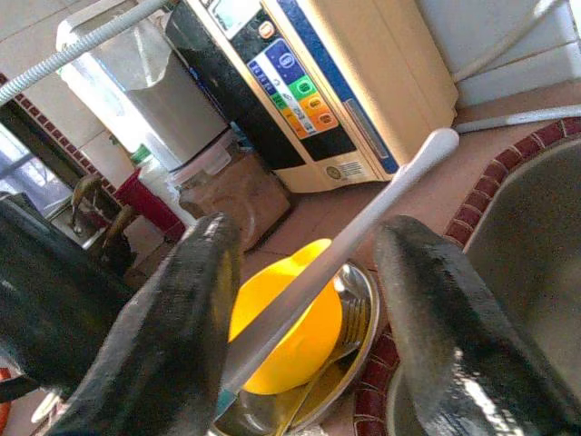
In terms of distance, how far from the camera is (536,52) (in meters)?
0.357

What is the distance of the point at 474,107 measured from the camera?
42.6 cm

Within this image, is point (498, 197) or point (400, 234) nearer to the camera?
point (400, 234)

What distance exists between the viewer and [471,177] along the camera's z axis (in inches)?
13.33

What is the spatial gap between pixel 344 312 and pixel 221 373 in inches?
8.68

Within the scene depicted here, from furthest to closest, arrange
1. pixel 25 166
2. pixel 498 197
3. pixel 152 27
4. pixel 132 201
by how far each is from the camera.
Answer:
pixel 25 166 > pixel 132 201 > pixel 152 27 > pixel 498 197

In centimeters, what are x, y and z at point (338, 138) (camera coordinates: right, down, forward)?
(5.2, -7.7, 38.0)

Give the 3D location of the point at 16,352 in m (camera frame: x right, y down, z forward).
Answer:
(-0.309, 0.160, 0.414)

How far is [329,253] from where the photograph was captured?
5.55 inches

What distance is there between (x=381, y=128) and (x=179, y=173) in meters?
0.270

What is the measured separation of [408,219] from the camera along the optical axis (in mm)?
96

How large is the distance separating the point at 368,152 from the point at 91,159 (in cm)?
72.9

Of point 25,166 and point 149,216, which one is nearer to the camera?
point 149,216

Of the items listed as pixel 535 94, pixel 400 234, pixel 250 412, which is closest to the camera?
pixel 400 234

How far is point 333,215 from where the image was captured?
444 millimetres

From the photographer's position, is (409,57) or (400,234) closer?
(400,234)

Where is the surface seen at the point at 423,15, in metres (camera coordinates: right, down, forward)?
(0.149, -0.217, 0.399)

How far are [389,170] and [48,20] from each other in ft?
2.852

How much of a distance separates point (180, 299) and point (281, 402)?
21.8cm

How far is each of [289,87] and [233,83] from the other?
0.296ft

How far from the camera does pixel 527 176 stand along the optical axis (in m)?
0.320

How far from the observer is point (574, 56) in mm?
340

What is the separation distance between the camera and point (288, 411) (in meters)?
0.235
